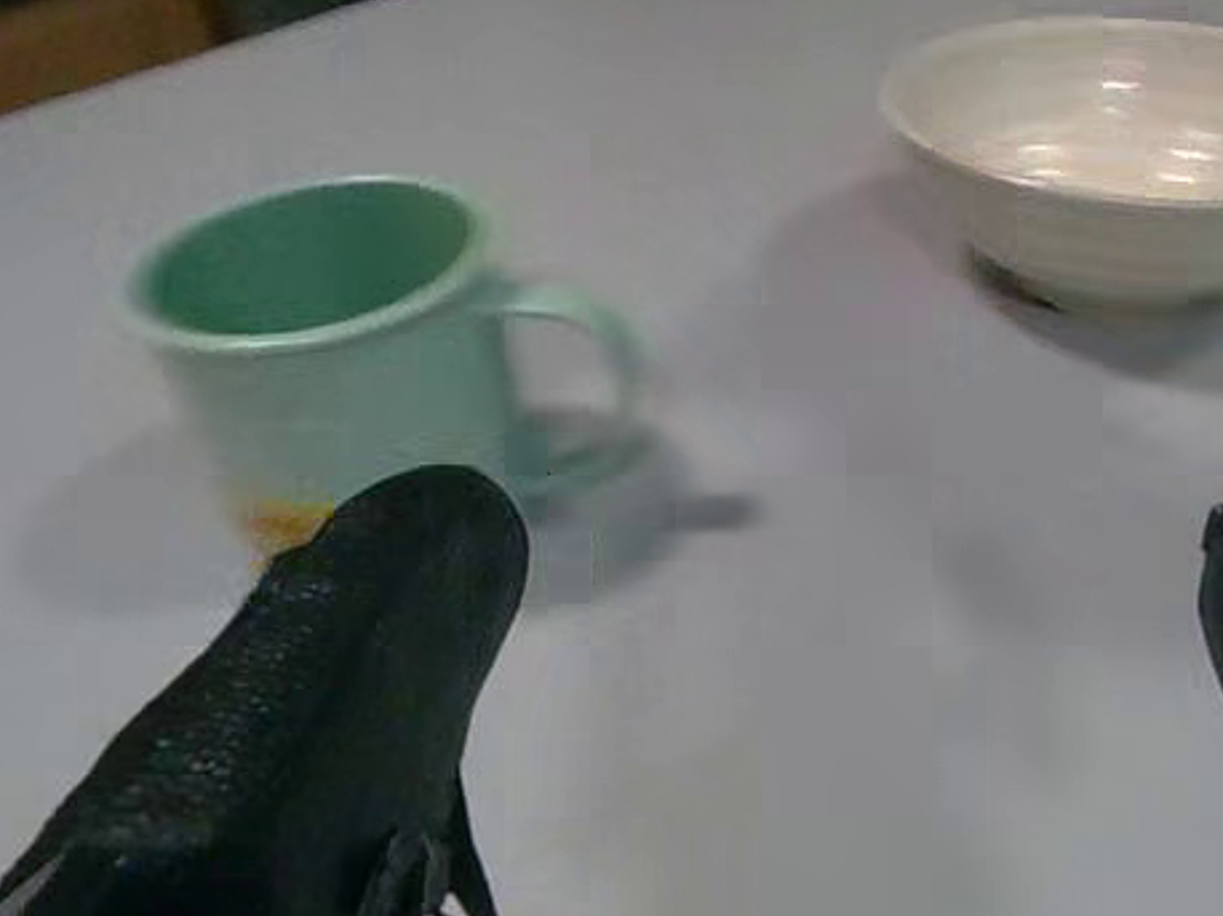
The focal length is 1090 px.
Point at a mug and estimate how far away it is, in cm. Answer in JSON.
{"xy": [337, 364], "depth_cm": 21.5}
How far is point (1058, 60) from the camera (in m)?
0.405
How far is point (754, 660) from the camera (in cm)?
23.8
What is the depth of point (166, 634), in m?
0.251
